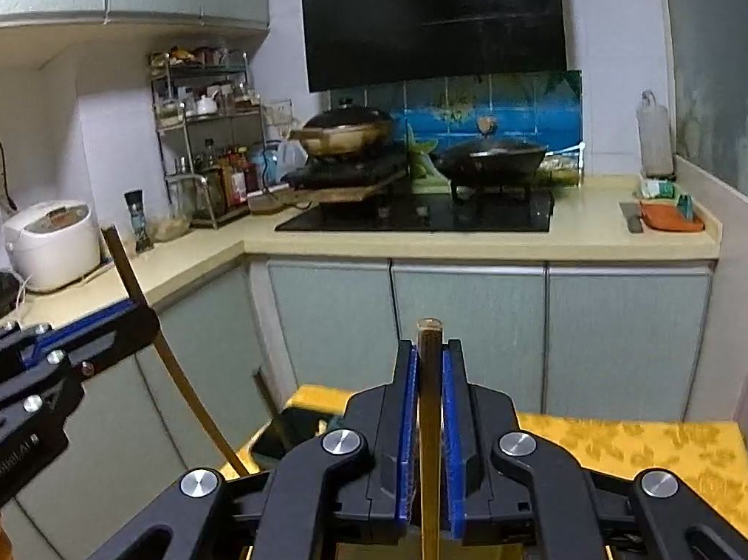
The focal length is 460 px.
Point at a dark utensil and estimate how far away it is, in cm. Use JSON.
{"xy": [484, 161], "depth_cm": 108.2}
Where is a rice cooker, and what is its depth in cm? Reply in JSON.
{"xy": [49, 238], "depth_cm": 82.8}
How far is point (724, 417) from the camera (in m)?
0.709
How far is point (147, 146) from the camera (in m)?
1.240
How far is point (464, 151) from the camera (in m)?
1.091
